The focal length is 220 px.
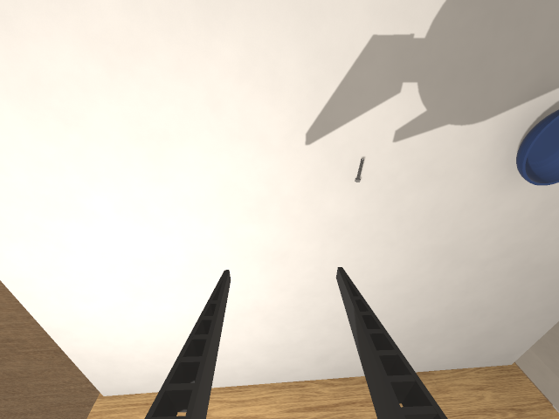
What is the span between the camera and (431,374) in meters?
0.56

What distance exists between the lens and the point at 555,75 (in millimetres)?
232

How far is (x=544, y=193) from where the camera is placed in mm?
308

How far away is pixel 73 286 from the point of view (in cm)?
33.3

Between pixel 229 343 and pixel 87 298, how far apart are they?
25.4 cm

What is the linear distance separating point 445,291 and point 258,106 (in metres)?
0.45

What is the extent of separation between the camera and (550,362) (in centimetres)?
126.7

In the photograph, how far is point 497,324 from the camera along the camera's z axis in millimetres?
475

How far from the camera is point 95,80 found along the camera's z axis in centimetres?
20.6

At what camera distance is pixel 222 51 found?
20.1cm

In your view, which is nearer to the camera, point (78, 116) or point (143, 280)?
point (78, 116)

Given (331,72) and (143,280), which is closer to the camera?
(331,72)

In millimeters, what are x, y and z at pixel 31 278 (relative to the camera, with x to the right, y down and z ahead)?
(-356, 100, 320)

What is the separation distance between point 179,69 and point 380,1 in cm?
18.7

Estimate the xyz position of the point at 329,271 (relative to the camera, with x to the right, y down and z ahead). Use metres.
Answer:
(0.080, 0.098, 0.356)

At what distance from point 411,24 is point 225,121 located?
0.636 feet
